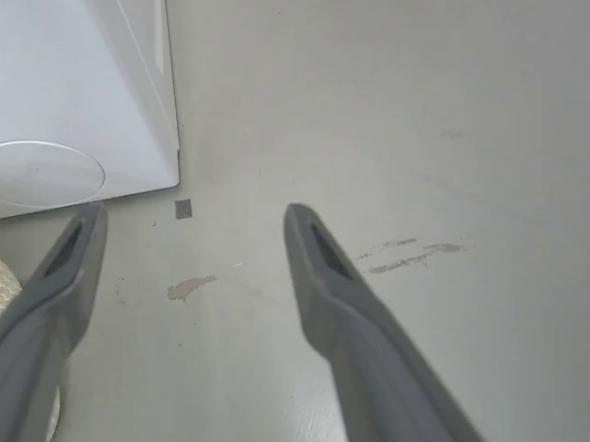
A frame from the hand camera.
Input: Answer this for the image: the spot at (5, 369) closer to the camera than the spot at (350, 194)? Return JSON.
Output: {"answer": true}
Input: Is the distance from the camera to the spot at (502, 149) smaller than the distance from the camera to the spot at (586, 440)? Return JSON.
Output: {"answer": false}
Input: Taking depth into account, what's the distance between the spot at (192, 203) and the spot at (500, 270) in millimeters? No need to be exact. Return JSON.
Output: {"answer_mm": 267}
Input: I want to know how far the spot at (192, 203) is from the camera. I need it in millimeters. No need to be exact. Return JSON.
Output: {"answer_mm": 433}
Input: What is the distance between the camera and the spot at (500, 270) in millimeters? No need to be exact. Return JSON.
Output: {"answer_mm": 411}
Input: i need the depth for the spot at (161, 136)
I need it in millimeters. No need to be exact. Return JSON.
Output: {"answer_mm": 340}
